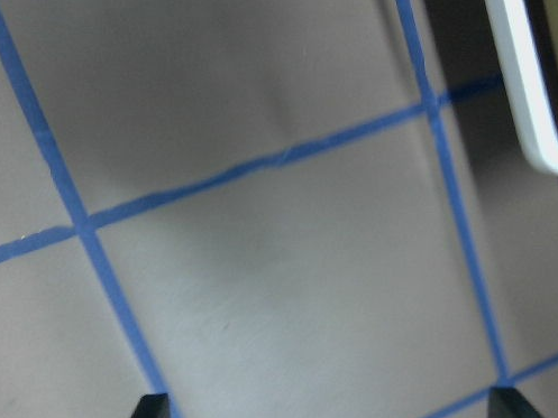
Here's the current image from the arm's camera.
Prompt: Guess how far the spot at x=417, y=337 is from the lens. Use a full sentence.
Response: Along the camera's viewing axis, the spot at x=417, y=337 is 37 centimeters out.

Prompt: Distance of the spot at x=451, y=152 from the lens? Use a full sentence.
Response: In camera coordinates, the spot at x=451, y=152 has a depth of 36 centimeters.

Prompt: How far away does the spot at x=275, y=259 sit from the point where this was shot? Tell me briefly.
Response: The depth at the spot at x=275, y=259 is 34 centimeters.

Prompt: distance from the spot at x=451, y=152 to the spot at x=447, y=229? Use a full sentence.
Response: Between the spot at x=451, y=152 and the spot at x=447, y=229, the distance is 5 centimeters.

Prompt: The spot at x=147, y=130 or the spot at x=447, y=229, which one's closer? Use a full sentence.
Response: Looking at the spot at x=447, y=229 and the spot at x=147, y=130, the camera sits closer to the spot at x=147, y=130.

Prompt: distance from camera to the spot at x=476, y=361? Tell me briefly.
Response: The depth of the spot at x=476, y=361 is 39 centimeters.

